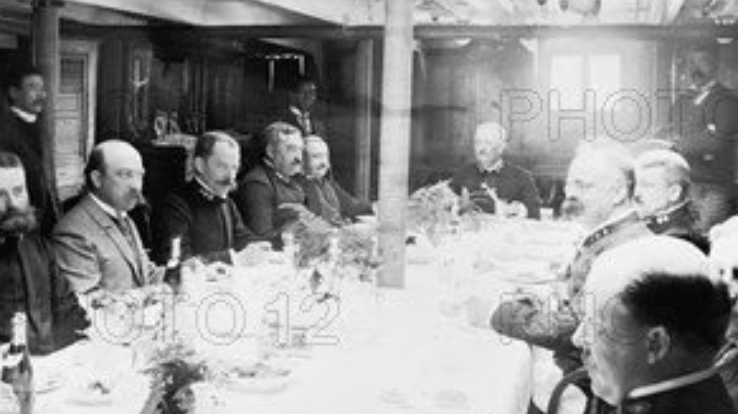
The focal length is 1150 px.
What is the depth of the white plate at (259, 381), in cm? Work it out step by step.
Edge pixels: (226, 379), (292, 379)
Actual size ~ 15.4 cm
Size in the image = 292 - 226 = 66 px
Depth = focal length * actual size / size in the image = 1150 * 15.4 / 66 = 268.3 cm
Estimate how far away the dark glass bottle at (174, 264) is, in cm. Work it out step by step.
Edge pixels: (177, 236), (172, 292)
Actual size ~ 18.0 cm
Size in the image = sqrt((177 - 172)**2 + (292 - 236)**2) = 56 px
Depth = focal length * actual size / size in the image = 1150 * 18.0 / 56 = 369.6 cm
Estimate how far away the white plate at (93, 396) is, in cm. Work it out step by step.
Edge pixels: (67, 400), (113, 396)
Actual size ~ 9.8 cm
Size in the image = sqrt((113 - 67)**2 + (400 - 396)**2) = 46 px
Depth = focal length * actual size / size in the image = 1150 * 9.8 / 46 = 245.0 cm
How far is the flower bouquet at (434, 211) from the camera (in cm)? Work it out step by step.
Edge pixels: (437, 181), (437, 242)
Actual size ~ 27.1 cm
Size in the image = 242 - 181 = 61 px
Depth = focal length * actual size / size in the image = 1150 * 27.1 / 61 = 510.9 cm
